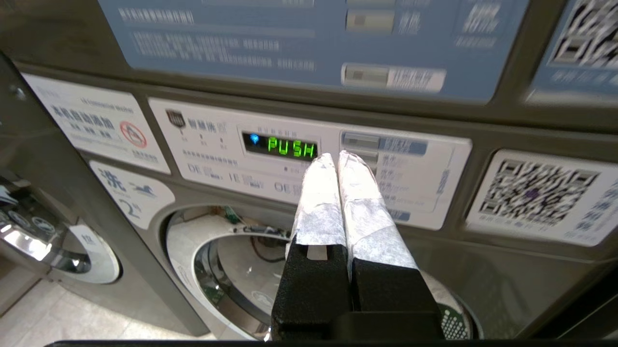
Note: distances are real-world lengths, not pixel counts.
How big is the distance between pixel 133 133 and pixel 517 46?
12.58 inches

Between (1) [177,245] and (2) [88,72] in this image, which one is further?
(1) [177,245]

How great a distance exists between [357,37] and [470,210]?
163 mm

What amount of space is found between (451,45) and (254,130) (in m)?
0.152

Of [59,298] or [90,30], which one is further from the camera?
[59,298]

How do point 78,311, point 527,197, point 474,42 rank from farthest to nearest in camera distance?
point 78,311 → point 527,197 → point 474,42

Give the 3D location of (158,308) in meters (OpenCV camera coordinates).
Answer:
(-0.440, 0.387, 0.896)

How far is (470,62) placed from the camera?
0.170 metres

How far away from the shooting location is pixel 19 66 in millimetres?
299

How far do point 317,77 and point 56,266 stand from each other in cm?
100.9

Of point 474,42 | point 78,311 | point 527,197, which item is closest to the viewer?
point 474,42

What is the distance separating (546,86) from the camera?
0.552 ft

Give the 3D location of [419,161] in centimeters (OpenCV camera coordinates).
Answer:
(7.9, -1.0, 22.5)

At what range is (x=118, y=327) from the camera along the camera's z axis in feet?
3.551

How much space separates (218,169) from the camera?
0.301 metres

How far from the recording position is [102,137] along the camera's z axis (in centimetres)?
33.3

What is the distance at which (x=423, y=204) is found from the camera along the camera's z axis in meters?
0.255

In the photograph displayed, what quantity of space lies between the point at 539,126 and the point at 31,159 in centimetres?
65.0

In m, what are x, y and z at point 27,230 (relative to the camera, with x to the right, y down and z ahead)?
(-0.655, 0.127, 0.715)

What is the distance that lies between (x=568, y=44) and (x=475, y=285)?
0.832ft

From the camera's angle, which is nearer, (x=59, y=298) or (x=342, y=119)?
(x=342, y=119)

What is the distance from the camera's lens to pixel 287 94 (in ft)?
0.715

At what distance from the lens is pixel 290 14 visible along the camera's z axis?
0.178 m
